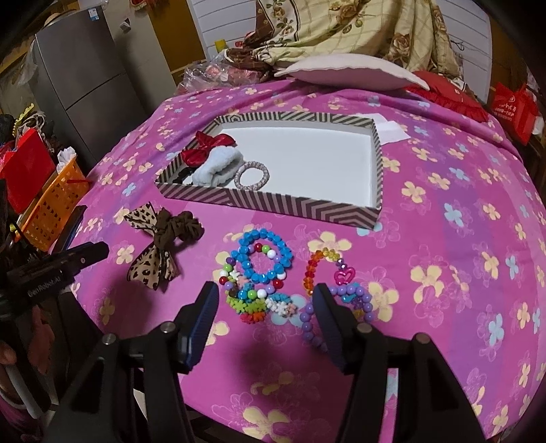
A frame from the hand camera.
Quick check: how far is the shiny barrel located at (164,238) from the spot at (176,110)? I can't answer that: there isn't a shiny barrel in the photo.
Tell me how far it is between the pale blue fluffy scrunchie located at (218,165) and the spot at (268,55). around 83.1 cm
